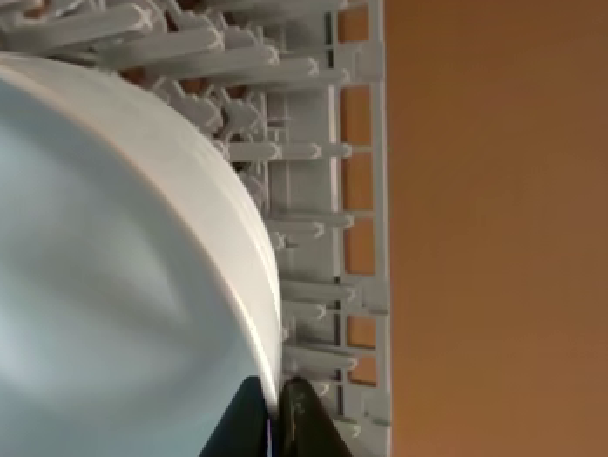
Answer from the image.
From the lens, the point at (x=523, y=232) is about 50 cm away.
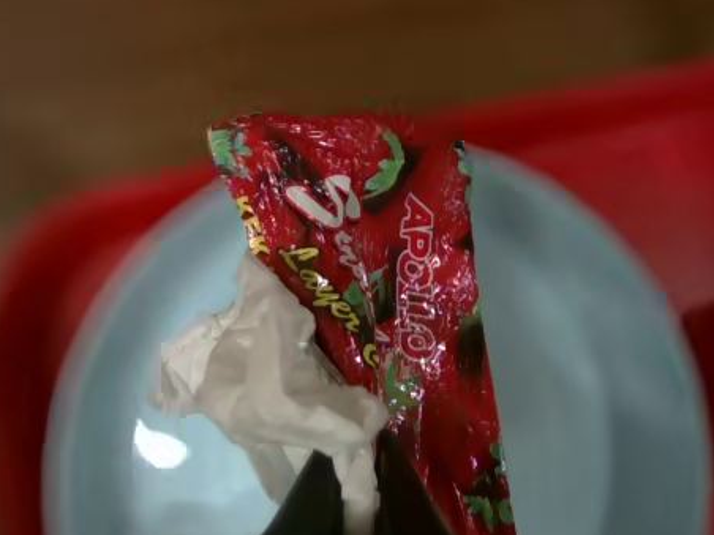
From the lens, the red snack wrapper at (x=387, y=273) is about 9 cm away.
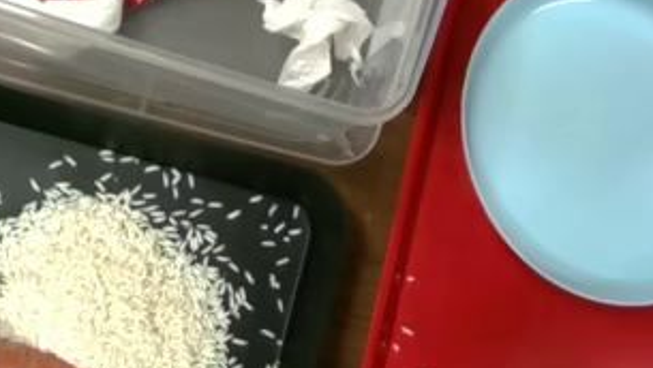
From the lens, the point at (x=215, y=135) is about 34 cm away.
